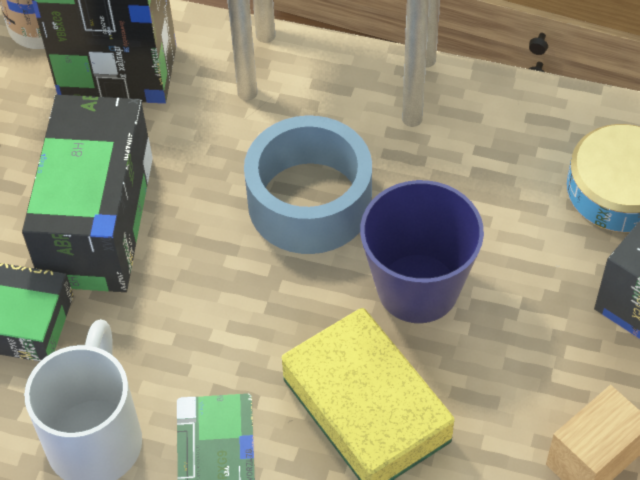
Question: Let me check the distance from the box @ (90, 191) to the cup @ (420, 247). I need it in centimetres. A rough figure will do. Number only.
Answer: 25

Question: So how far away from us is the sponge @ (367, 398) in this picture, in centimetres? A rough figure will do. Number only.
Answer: 100

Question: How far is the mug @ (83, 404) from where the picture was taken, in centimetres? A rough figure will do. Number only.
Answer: 104

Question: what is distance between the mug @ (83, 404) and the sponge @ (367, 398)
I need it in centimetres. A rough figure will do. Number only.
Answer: 21

